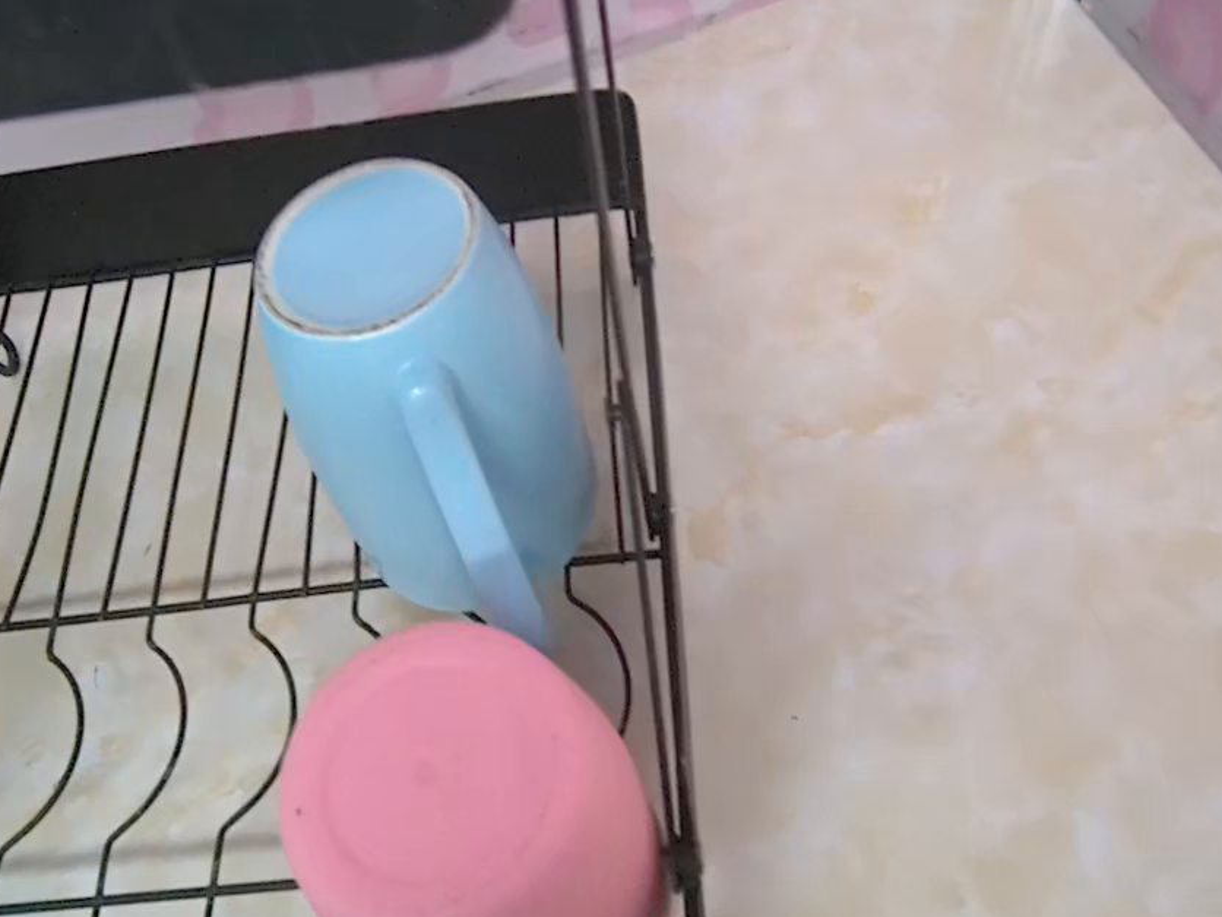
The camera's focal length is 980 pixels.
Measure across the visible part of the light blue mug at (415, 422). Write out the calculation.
True size ≈ 7.0 cm
Edges: (318, 471), (560, 350)
Apparent size = √((560 - 318)² + (471 - 350)²) = 271 px
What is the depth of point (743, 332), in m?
0.38
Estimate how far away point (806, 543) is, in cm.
33.8
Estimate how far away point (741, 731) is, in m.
0.31
